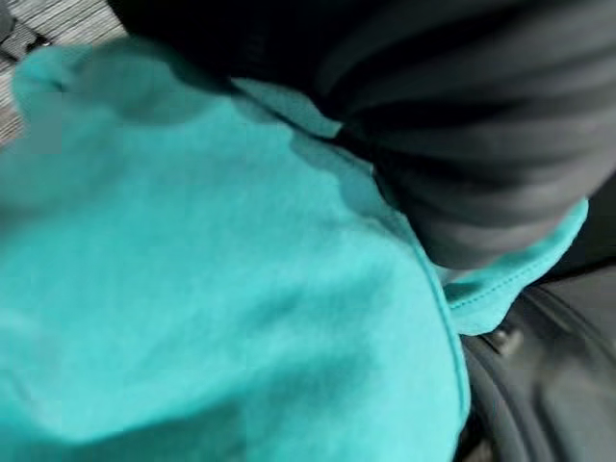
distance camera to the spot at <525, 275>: 9.1 centimetres
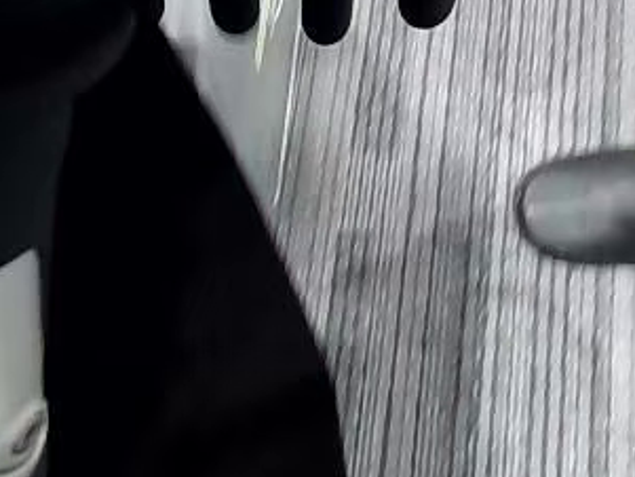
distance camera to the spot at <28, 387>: 7.7 centimetres
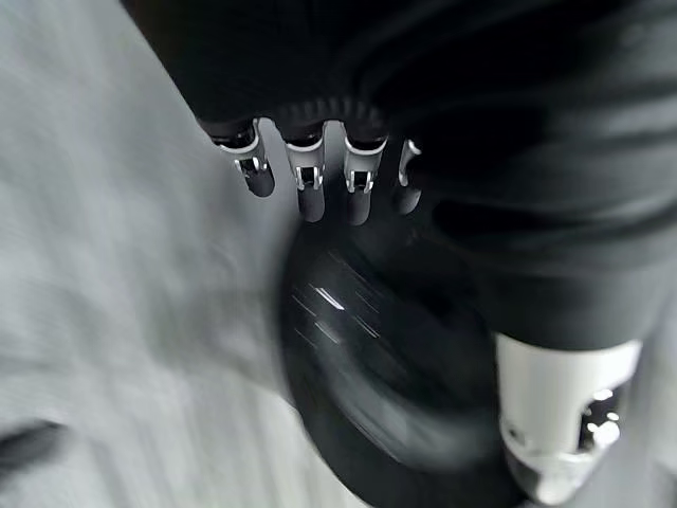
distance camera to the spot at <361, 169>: 15.1 centimetres
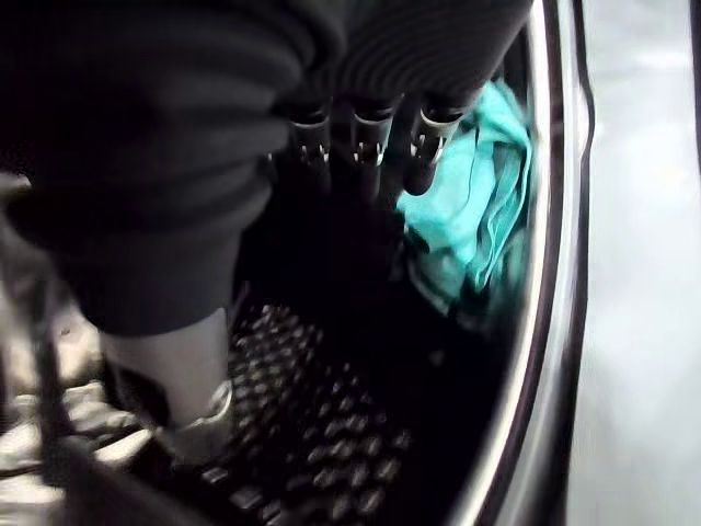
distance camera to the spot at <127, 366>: 6.6 centimetres
